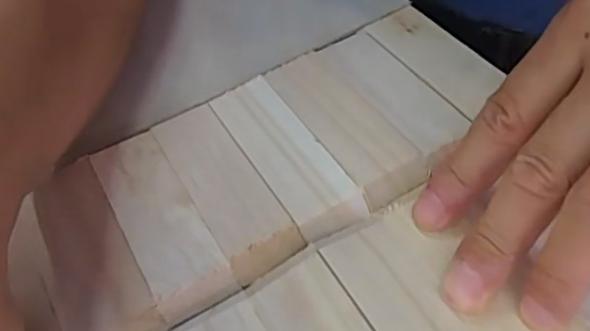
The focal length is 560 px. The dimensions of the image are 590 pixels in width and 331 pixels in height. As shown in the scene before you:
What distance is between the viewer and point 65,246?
0.222m

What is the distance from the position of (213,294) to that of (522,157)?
0.385 feet

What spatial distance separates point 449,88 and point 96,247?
6.55 inches

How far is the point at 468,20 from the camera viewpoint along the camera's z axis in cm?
33.6

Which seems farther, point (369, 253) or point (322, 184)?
point (322, 184)

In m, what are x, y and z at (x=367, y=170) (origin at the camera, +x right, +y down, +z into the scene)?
(0.030, 0.002, 0.231)

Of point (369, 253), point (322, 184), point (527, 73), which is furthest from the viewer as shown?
point (322, 184)

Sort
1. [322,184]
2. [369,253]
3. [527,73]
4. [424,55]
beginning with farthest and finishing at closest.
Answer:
1. [424,55]
2. [322,184]
3. [369,253]
4. [527,73]

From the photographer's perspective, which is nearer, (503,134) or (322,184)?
(503,134)

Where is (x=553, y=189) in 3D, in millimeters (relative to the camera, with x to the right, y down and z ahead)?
(79, 7, 172)

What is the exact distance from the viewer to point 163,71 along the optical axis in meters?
0.294

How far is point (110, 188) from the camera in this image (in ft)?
0.781

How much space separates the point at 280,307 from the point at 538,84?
0.378 feet

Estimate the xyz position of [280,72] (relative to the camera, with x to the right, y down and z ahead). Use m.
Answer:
(-0.007, -0.046, 0.277)

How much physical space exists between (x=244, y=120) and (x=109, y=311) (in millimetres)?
102

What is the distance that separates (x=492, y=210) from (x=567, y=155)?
29mm

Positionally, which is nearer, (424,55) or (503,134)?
(503,134)

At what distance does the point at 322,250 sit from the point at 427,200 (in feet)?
0.143

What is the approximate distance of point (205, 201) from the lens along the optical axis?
231 mm

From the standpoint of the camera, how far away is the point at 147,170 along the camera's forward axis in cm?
24.4

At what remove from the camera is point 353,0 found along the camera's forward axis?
321 millimetres

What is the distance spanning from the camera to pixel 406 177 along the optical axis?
0.757 feet

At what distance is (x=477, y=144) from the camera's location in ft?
0.647
